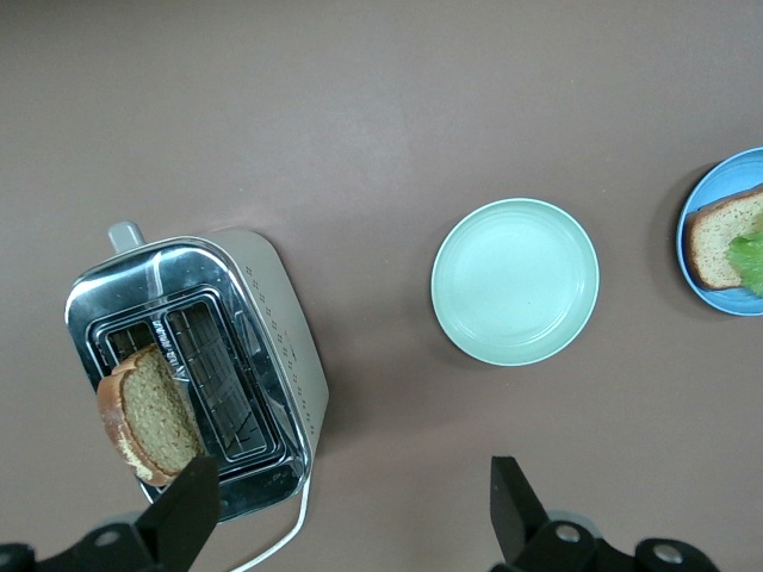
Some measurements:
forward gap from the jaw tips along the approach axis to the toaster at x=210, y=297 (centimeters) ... 20.9
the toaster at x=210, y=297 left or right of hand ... left
